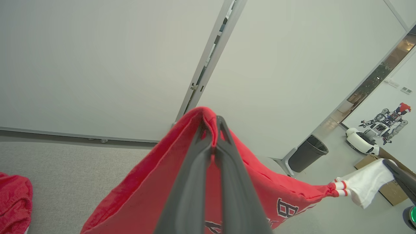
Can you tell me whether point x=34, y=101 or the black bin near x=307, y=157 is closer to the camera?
Point x=34, y=101.

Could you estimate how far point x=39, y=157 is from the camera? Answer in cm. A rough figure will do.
37 centimetres from the camera.

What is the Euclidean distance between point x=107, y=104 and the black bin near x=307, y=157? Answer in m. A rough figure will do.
Roughly 1.53 metres.

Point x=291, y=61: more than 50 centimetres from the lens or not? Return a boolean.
True

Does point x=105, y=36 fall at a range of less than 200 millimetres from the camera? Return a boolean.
False

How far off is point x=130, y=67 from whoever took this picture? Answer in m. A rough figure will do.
The depth is 0.66 metres.

